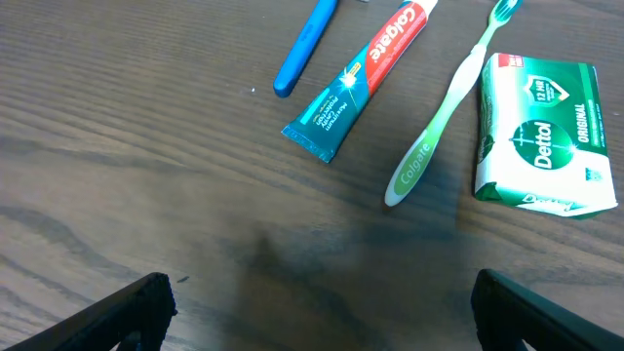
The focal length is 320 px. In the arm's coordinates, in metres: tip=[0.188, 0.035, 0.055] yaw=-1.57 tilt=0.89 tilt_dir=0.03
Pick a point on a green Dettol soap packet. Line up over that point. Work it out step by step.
Green Dettol soap packet: pixel (542, 157)
Going straight down, the gripper lands at: (316, 301)
Offset right in the image ≈ 0.110 m
Offset up in the image ≈ 0.063 m
Image right, in the arm's axes = (cos(yaw), sin(yaw)) = (cos(-1.57), sin(-1.57)) = (0.001, -1.000)
Image up, in the arm's axes = (-sin(yaw), cos(yaw)) = (1.000, 0.001)
Move = offset right * image right + offset up * image up = 0.110 * (0.001, -1.000) + 0.063 * (1.000, 0.001) = (0.063, -0.110) m
New position = tip + move = (0.188, 0.035) + (0.063, -0.110) = (0.251, -0.075) m
Distance to move = sqrt(0.063^2 + (-0.110)^2) = 0.127 m
Lined up before moving (within 0.02 m)? 0.127 >= 0.02, so no
